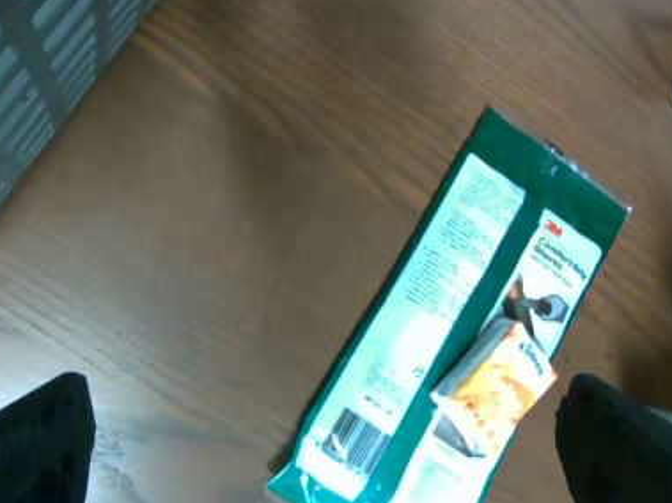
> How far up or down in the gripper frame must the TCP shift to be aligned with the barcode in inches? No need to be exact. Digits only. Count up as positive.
-9
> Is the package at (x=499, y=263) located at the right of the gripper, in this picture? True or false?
True
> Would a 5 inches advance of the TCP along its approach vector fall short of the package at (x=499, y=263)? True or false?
True
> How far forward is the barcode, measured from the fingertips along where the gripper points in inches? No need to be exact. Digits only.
7
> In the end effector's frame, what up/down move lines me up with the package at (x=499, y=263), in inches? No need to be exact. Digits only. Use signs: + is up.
-6
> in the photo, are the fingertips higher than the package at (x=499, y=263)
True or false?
False
